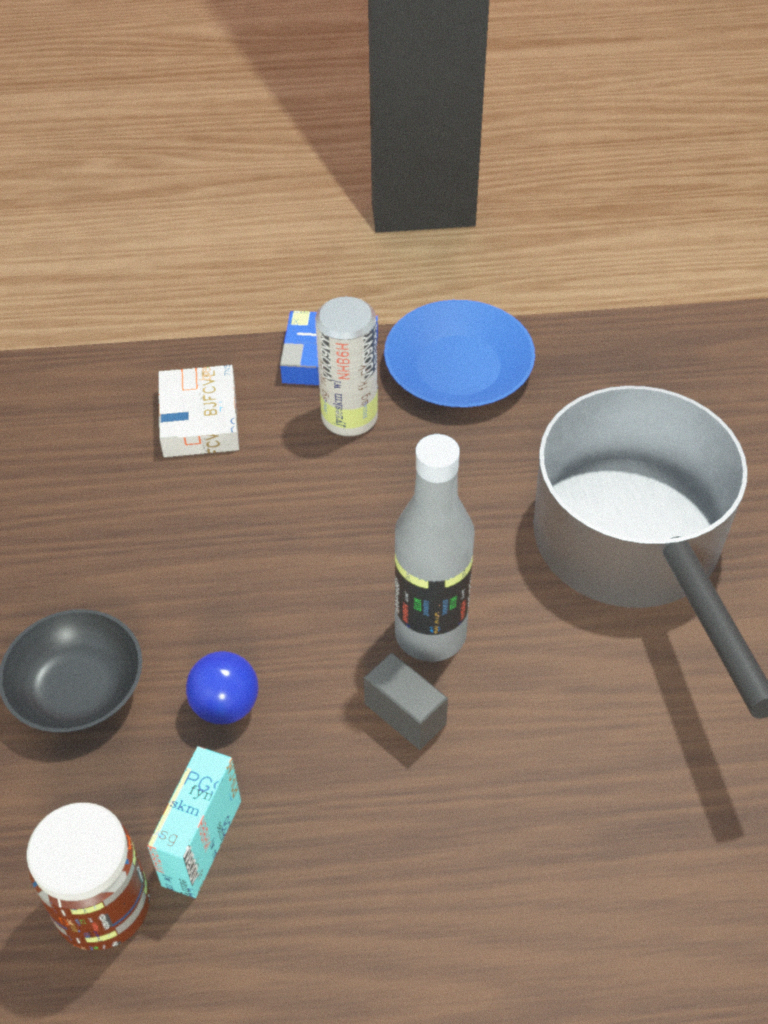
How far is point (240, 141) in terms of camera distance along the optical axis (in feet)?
8.85

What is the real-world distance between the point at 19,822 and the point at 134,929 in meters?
0.13

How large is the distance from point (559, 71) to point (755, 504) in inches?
75.20

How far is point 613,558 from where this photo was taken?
1.06 m

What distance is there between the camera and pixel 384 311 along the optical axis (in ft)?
7.82

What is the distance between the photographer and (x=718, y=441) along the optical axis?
1.13 metres

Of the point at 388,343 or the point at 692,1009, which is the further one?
the point at 388,343

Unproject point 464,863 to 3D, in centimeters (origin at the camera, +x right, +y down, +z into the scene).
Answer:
(6.0, 26.0, 97.4)

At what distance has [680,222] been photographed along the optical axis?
99.60 inches

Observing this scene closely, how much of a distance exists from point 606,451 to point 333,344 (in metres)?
0.27

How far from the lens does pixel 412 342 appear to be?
4.248 feet

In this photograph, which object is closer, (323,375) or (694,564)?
(694,564)

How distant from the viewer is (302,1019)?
35.64 inches

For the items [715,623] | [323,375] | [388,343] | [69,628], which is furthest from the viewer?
[388,343]

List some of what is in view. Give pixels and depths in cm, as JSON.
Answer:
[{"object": "can", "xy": [347, 365], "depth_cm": 115.4}, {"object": "box", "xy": [195, 822], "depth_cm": 91.8}]

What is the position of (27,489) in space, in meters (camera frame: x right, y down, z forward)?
(-0.325, -0.020, 1.197)

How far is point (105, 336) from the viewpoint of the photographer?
235.0 centimetres

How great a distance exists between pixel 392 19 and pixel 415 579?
4.761 ft
